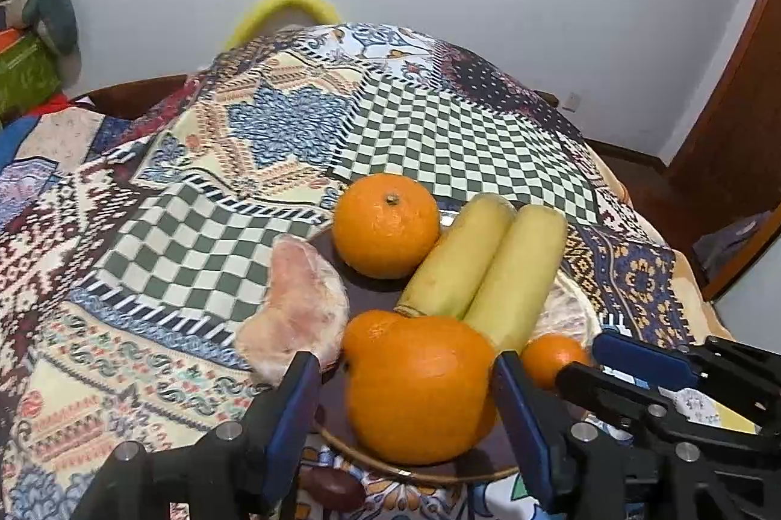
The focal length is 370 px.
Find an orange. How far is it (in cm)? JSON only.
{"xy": [385, 229], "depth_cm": 20.5}
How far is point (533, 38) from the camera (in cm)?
123.2
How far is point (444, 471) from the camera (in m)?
0.14
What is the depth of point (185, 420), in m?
0.14
